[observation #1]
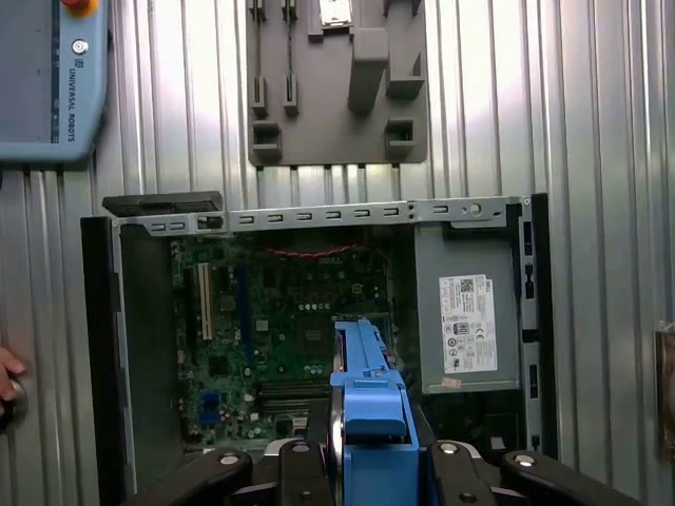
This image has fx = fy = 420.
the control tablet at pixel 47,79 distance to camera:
458 millimetres
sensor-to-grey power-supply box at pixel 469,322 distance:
334 millimetres
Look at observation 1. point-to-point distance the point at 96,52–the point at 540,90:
508 millimetres
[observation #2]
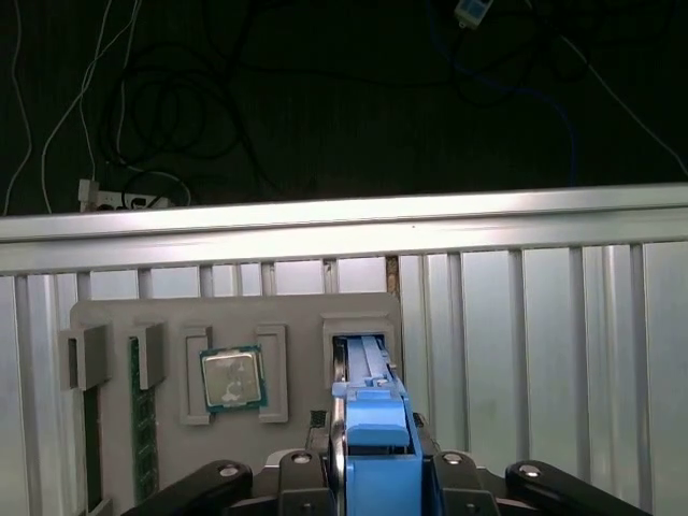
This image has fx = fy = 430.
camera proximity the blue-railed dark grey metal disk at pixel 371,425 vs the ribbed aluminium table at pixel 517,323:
the blue-railed dark grey metal disk
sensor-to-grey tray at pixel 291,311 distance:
266 millimetres
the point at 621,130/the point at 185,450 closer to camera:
the point at 185,450
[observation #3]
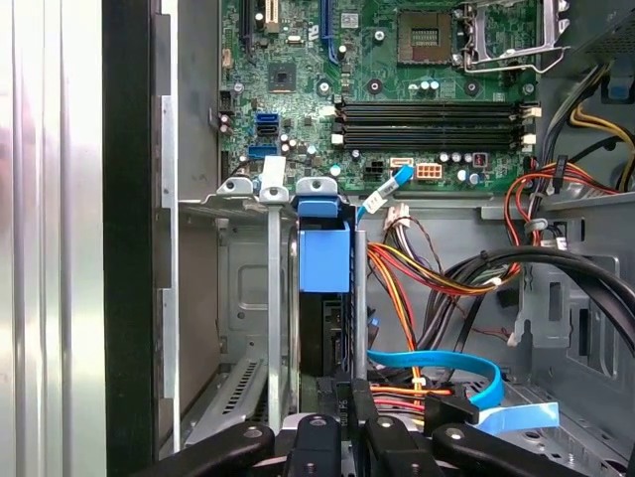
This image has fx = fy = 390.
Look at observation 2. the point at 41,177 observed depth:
1110 millimetres
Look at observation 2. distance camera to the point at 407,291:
275 millimetres
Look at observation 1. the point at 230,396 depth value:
477 millimetres
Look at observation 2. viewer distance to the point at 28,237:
272 millimetres
